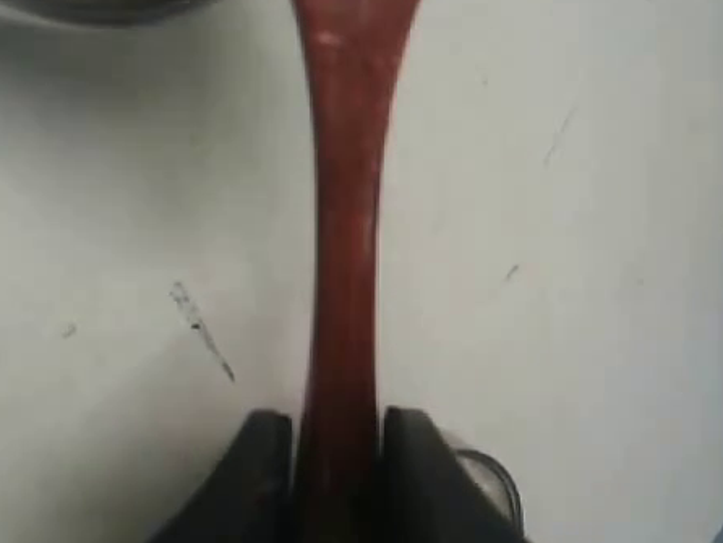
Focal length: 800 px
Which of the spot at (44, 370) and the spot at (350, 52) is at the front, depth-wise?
the spot at (350, 52)
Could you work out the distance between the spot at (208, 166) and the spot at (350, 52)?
12.1cm
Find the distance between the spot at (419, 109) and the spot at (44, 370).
13.6cm
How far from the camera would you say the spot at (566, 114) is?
31.2cm
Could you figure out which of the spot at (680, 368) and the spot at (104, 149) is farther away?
the spot at (680, 368)
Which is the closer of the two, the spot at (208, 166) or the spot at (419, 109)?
the spot at (208, 166)
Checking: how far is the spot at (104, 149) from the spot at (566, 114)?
19.0cm
